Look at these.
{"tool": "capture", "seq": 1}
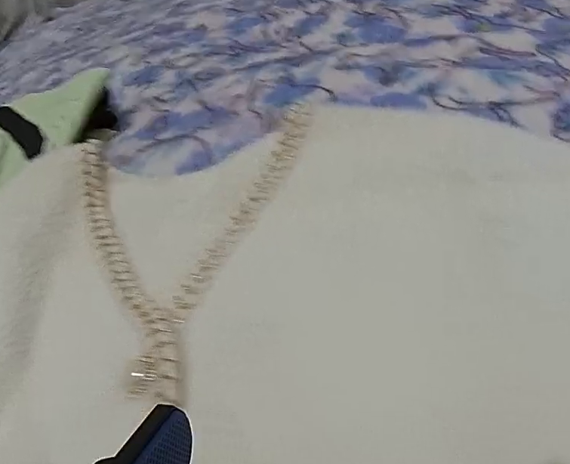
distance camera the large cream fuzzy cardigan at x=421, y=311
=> Somewhere near 7.4 in.
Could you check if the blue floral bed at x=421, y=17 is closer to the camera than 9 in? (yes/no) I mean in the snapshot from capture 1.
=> no
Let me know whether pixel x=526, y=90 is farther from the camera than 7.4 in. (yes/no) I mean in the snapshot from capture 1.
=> yes
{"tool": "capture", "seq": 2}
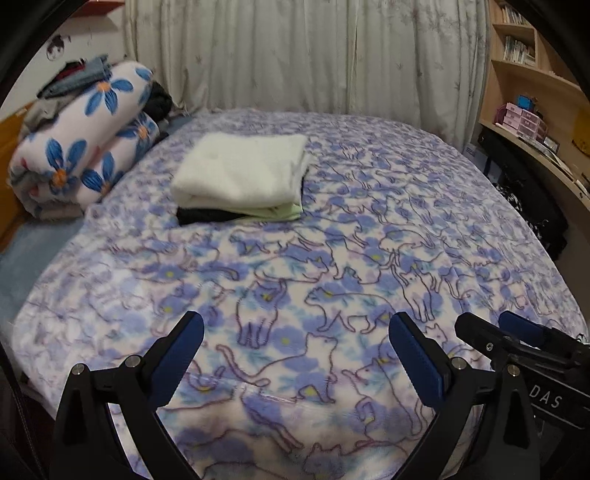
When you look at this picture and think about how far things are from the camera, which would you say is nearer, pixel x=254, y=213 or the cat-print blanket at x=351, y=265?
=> It's the cat-print blanket at x=351, y=265.
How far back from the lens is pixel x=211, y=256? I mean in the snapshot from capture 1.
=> Pixel x=211, y=256 sits about 10.1 in away.
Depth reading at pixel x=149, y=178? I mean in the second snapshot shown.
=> Somewhere near 22.8 in.
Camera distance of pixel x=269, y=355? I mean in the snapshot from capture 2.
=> Pixel x=269, y=355 sits about 9.8 in away.
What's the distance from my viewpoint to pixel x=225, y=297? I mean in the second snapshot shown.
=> It's about 12.2 in away.
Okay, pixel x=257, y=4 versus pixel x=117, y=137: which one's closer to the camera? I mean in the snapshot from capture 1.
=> Pixel x=117, y=137 is nearer the lens.
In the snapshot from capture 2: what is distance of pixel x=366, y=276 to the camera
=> Estimated at 13.8 in.
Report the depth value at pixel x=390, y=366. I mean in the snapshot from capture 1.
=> Roughly 6.8 in from the viewpoint.
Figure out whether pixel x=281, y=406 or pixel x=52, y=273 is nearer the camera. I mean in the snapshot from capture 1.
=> Pixel x=281, y=406 is nearer.
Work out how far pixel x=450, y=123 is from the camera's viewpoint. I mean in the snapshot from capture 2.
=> Around 38.5 in.
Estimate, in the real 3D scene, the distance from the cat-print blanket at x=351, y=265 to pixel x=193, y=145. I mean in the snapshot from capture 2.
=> About 29.0 in.
